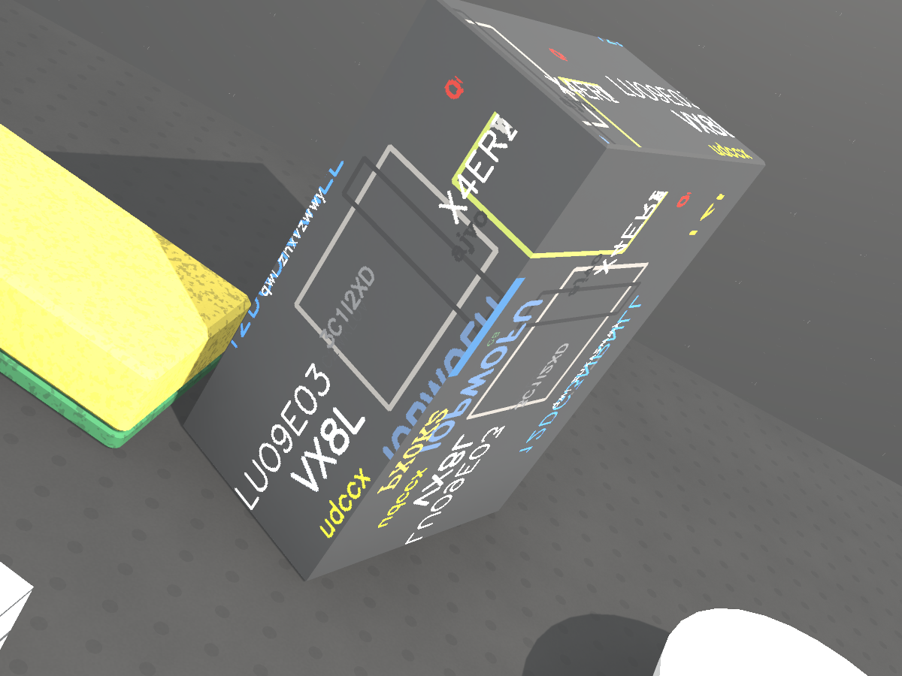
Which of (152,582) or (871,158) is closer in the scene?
(152,582)

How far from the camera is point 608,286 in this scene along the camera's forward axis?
327 millimetres

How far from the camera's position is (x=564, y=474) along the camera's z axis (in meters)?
0.457

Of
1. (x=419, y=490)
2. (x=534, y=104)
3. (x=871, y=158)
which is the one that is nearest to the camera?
(x=534, y=104)

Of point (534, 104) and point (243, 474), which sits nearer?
point (534, 104)

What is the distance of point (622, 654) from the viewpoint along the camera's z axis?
15.12 inches

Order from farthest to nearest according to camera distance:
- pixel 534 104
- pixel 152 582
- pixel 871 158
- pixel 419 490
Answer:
pixel 871 158, pixel 419 490, pixel 152 582, pixel 534 104

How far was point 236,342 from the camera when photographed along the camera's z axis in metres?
0.338

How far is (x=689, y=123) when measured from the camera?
0.329 meters

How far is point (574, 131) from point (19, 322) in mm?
163

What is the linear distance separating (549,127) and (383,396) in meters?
0.084

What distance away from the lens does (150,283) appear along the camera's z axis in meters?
0.352

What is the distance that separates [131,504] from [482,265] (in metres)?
0.118

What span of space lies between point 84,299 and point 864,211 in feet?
1.892

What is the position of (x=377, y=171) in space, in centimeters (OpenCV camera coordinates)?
(-1.9, -4.3, 30.3)

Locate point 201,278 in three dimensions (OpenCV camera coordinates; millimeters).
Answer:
(-79, -19, 369)

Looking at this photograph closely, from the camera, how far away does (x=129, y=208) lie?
0.439 meters

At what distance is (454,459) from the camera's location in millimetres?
342

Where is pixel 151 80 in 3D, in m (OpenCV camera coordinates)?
(-0.138, -0.119, 0.538)

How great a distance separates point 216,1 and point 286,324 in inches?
17.33

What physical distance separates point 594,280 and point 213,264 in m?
0.178

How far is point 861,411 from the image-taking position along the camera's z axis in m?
0.838
